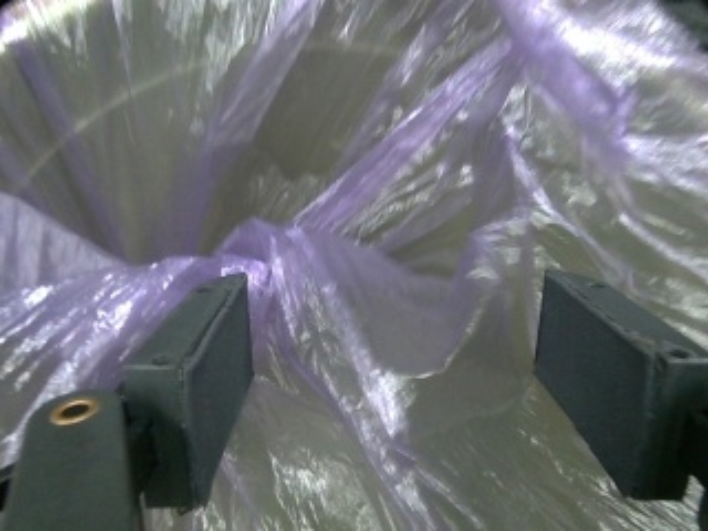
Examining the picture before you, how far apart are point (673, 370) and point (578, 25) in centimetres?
9.3

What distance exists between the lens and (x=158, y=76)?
155mm

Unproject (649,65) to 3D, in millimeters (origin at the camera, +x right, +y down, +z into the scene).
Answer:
(69, -46, 111)

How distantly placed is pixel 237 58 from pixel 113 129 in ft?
0.153

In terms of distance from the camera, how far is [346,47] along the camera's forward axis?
6.70 inches

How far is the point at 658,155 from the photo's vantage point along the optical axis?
111 mm

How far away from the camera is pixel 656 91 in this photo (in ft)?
0.363

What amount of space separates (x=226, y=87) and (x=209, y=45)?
14 millimetres

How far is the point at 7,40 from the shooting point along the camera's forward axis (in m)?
0.133

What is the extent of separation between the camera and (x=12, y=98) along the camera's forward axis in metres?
0.135

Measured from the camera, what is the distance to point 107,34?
0.147 m

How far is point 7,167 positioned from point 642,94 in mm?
169

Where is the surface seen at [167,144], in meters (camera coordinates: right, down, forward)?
(-0.063, -0.041, 0.162)

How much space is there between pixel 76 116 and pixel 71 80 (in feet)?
0.034

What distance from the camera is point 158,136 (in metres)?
0.160

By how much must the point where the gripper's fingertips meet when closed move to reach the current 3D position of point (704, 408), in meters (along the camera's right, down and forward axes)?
(0.038, 0.012, -0.049)

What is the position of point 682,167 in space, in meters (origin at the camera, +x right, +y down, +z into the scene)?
(0.075, -0.022, 0.109)

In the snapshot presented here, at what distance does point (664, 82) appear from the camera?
11.0cm

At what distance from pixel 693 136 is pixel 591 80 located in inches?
1.02
